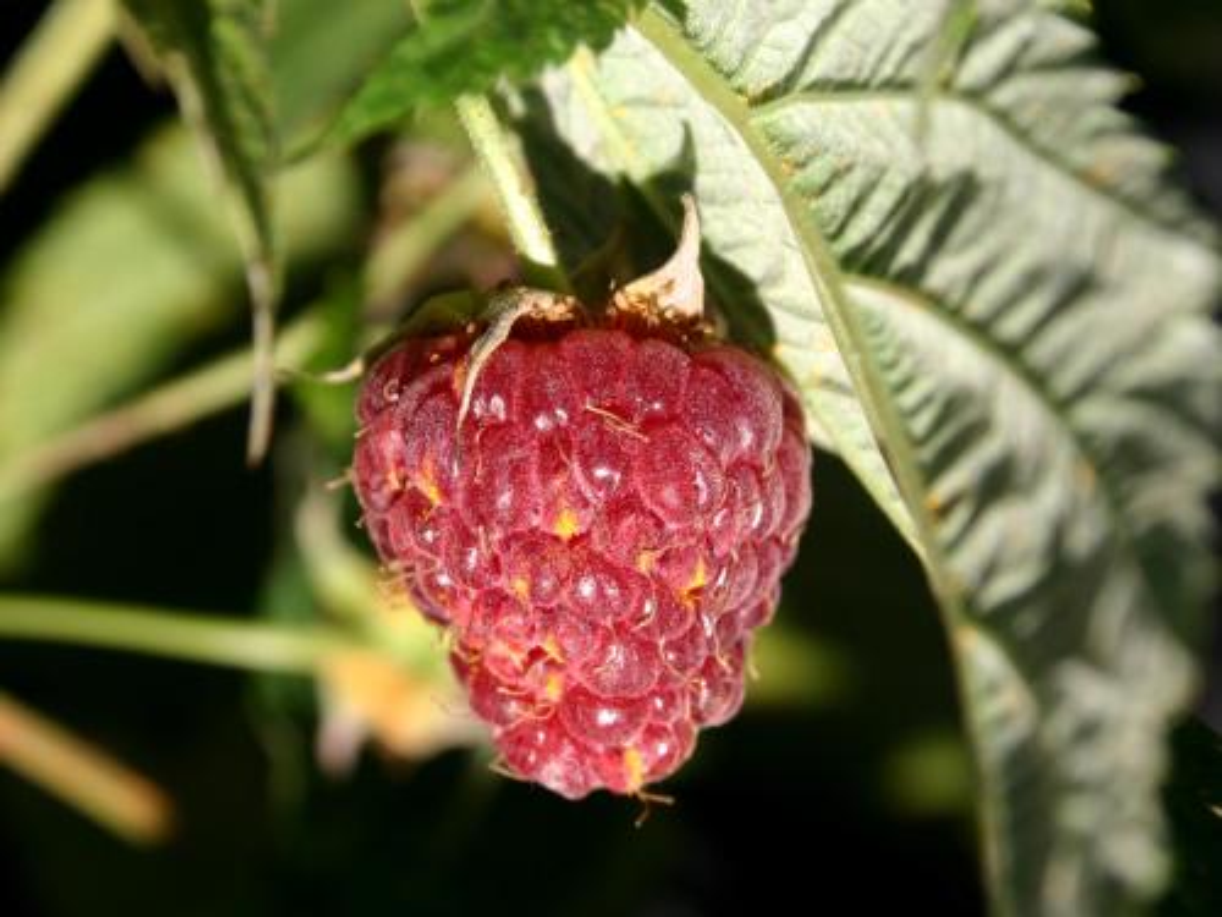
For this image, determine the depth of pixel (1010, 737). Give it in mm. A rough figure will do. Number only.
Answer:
103
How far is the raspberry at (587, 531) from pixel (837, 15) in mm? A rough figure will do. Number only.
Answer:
24
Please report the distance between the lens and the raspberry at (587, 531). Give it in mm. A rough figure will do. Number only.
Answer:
117
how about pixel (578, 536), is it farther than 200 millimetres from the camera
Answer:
No.
